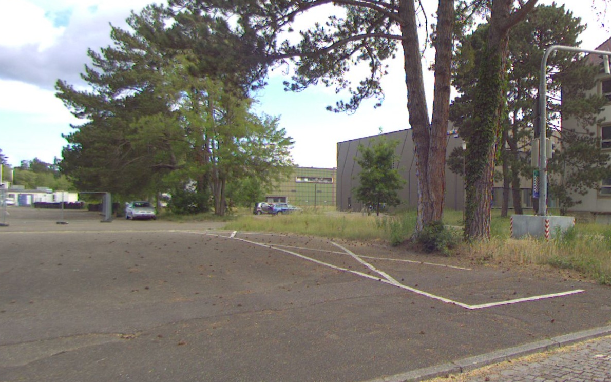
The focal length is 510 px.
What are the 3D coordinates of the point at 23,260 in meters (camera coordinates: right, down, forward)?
(-5.14, 1.24, 10.15)

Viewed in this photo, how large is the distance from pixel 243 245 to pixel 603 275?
26.6 feet

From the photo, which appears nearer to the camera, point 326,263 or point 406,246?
point 326,263

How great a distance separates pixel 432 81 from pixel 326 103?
261 inches

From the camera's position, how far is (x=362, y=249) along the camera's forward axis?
41.4 feet

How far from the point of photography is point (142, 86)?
149 ft

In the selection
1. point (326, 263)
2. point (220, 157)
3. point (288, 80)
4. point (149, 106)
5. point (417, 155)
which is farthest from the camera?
point (149, 106)

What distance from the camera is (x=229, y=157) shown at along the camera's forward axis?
132 ft

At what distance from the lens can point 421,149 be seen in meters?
13.9

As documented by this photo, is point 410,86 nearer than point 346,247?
No

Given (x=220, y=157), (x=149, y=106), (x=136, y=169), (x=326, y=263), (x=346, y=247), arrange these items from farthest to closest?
(x=136, y=169) > (x=149, y=106) > (x=220, y=157) > (x=346, y=247) > (x=326, y=263)

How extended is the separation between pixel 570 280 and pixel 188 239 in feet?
31.3

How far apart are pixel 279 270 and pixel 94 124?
122ft

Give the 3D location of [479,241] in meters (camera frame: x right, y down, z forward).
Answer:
(4.43, 1.25, 12.42)

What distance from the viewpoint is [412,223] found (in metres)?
14.1

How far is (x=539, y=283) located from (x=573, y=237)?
4.99 m

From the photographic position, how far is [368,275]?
8.88 m

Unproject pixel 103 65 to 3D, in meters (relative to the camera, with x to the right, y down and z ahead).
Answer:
(-17.39, -10.56, 47.22)

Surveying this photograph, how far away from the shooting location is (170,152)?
50.1 metres

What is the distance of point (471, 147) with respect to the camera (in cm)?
1352

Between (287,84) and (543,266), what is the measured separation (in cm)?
1292

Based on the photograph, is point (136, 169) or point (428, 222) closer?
point (428, 222)

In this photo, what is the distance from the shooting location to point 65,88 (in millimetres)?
44564
